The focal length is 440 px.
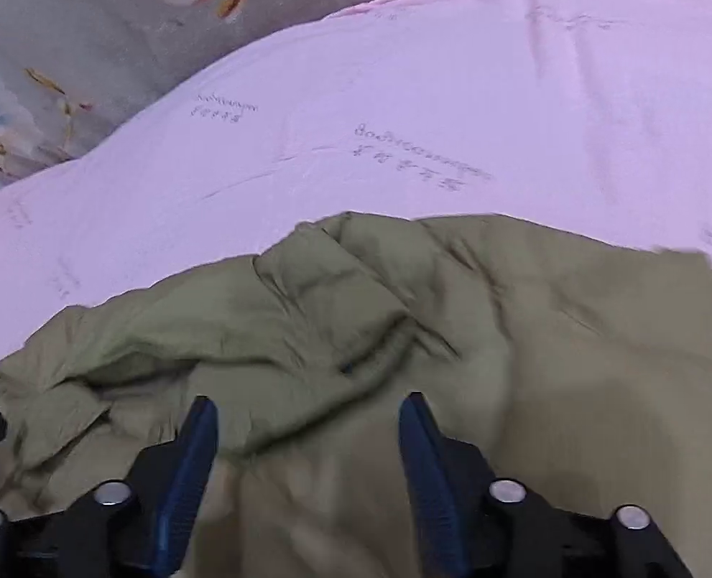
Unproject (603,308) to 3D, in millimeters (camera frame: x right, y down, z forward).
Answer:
(100, 7, 160)

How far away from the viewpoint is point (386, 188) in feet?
0.859

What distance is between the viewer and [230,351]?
0.606 ft

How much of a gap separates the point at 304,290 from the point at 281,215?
0.111 metres

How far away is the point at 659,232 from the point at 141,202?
1.342 feet

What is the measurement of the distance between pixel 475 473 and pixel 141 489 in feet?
0.223

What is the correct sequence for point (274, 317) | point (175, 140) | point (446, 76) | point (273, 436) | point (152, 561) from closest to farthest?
point (152, 561), point (273, 436), point (274, 317), point (446, 76), point (175, 140)

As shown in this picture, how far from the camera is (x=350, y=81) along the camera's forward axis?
35.4cm

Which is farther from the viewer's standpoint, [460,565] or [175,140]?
[175,140]

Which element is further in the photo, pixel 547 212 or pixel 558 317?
pixel 547 212

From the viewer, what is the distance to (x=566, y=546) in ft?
0.214

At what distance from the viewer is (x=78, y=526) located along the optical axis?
0.058m

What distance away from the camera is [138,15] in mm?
422

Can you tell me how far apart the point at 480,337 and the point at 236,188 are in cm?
23.7

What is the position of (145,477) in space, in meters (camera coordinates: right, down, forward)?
(-0.042, 0.039, 0.077)

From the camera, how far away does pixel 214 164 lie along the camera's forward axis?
36.2 cm

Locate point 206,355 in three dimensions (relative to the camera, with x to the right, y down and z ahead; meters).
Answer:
(-0.066, 0.029, 0.188)

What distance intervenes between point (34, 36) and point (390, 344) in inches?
23.28

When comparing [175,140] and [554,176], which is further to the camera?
[175,140]

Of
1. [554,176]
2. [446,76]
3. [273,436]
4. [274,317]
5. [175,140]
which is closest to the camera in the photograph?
[273,436]

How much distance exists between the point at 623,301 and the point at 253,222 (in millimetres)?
231

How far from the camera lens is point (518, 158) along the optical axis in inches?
9.29

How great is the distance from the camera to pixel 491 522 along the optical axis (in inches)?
2.85
